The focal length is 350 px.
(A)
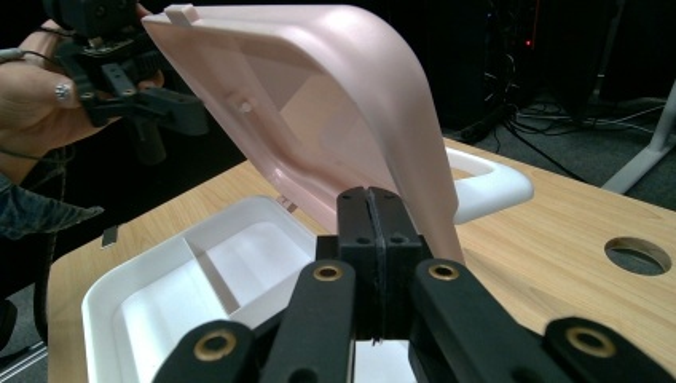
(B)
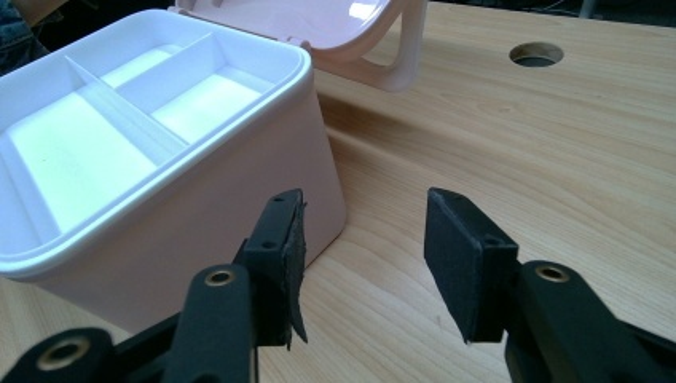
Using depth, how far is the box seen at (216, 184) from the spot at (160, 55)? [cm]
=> ~19.2cm
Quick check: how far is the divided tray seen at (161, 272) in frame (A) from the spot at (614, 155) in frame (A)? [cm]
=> ~176.3cm
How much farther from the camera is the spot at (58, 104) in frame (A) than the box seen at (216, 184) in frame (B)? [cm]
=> 8.8cm
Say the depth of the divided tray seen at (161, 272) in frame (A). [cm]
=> ~28.6cm
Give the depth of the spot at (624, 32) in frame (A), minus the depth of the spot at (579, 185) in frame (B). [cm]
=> 132.2cm
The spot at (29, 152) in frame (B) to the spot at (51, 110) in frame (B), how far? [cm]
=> ~4.9cm
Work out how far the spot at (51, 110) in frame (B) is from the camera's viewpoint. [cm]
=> ~25.6cm
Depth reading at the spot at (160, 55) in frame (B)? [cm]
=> ~28.3cm
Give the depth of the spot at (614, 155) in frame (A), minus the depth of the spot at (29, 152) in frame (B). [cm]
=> 122.2cm
